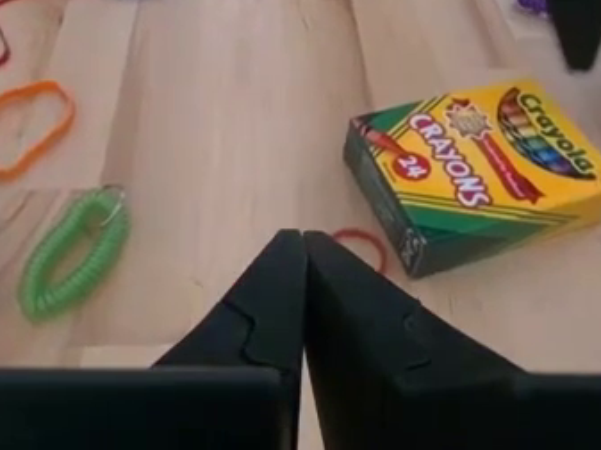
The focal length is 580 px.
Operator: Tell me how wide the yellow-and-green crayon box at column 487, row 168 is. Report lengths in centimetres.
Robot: 9.9 centimeters
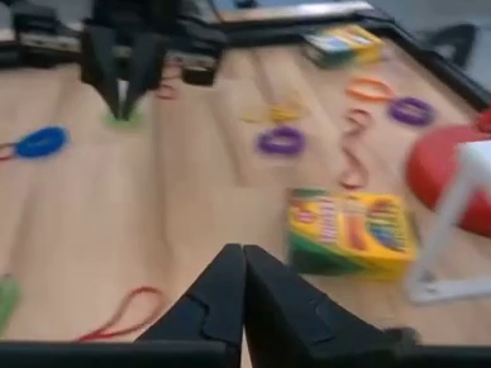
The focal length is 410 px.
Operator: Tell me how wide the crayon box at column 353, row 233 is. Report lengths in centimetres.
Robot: 9.7 centimeters
